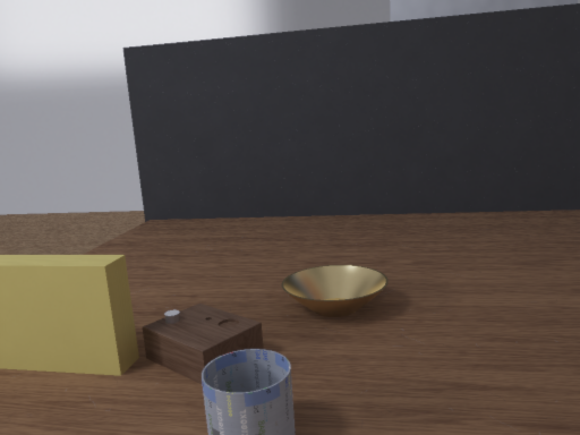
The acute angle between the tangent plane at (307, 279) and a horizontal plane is 45°.
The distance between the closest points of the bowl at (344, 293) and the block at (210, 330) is 7 cm.
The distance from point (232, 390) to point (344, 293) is 28 cm.
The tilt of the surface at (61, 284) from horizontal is 90°.
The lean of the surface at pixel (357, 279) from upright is 47°.
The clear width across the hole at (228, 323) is 2 cm.
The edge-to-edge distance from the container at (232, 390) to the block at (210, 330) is 6 cm.
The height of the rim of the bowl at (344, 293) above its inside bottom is 3 cm.
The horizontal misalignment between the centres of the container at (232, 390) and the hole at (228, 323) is 15 cm.
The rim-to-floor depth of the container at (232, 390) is 6 cm.
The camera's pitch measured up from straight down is 78°.
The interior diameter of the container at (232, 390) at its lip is 7 cm.
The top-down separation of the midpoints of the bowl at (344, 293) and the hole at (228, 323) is 16 cm.
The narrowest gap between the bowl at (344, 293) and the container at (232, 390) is 17 cm.
